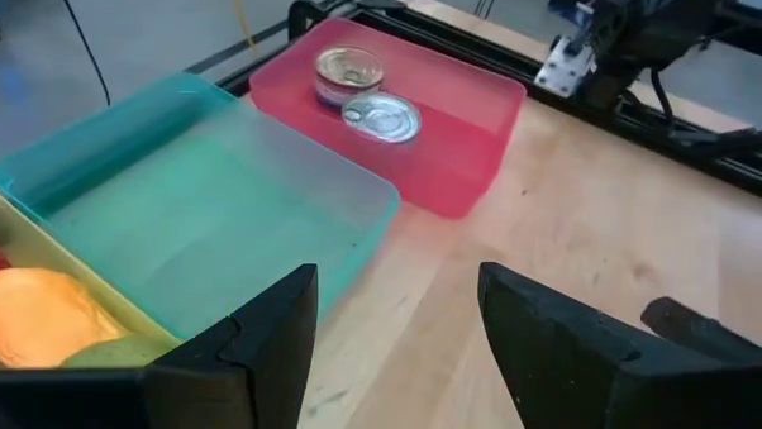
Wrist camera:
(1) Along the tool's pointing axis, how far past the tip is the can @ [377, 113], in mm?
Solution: Around 350 millimetres forward.
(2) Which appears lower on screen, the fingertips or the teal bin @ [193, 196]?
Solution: The fingertips are lower in the photo.
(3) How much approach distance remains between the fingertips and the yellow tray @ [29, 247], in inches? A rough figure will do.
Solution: 6 inches more.
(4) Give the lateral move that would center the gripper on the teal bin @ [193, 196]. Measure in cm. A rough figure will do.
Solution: From here, 17 centimetres to the left.
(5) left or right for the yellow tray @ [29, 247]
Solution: Hmm, left.
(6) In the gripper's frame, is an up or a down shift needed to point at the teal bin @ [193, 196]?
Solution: In the gripper's frame, pointing straight at the teal bin @ [193, 196] requires the gripper to move down.
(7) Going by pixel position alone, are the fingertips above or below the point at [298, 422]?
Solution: The fingertips appear above the point at [298, 422] in the frame.
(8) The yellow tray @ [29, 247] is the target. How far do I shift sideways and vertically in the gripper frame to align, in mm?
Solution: Move 234 millimetres to the left and 65 millimetres down.
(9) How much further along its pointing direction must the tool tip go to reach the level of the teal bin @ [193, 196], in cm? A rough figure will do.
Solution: The teal bin @ [193, 196]: 26 centimetres.
